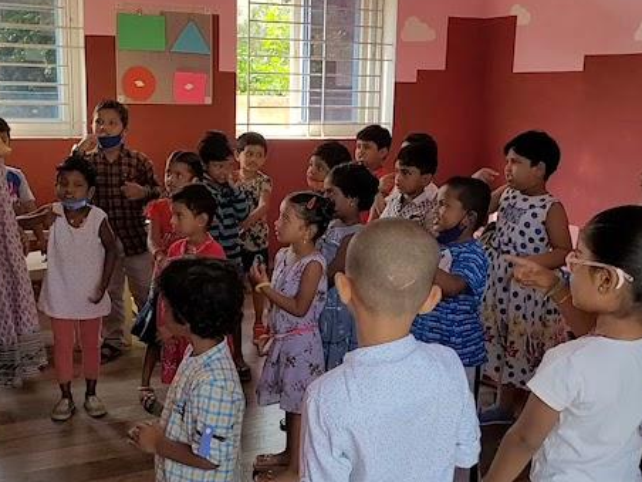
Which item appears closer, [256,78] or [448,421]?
[448,421]

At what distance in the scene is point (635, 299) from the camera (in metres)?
1.53

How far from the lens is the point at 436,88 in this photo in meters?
6.11

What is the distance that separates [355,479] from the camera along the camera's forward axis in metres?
1.39

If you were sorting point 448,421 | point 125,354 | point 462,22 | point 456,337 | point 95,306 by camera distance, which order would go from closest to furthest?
point 448,421 < point 456,337 < point 95,306 < point 125,354 < point 462,22

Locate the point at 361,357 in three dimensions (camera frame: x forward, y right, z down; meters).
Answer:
(1.36, 0.07, 0.21)

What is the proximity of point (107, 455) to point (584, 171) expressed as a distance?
12.4 feet

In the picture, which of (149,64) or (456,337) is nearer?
(456,337)

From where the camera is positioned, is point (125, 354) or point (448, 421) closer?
point (448, 421)

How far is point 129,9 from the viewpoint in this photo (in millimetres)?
5013

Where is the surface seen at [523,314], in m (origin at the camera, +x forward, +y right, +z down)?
(3.12, 0.82, 0.30)

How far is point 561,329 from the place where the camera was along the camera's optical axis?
121 inches

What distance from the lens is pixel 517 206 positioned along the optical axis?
122 inches

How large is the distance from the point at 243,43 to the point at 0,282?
140 inches

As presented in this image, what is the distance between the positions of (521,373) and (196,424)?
1776 mm

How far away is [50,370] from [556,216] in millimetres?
2508

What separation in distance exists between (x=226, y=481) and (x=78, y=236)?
65.2 inches

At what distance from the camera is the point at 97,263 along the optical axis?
321cm

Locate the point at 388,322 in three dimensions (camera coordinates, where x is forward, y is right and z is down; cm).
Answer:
(137, 12, 14)

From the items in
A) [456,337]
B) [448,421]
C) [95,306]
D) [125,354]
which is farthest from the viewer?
[125,354]

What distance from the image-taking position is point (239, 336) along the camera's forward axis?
3.48m

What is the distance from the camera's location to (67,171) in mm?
3157

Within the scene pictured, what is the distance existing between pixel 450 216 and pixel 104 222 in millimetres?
1501
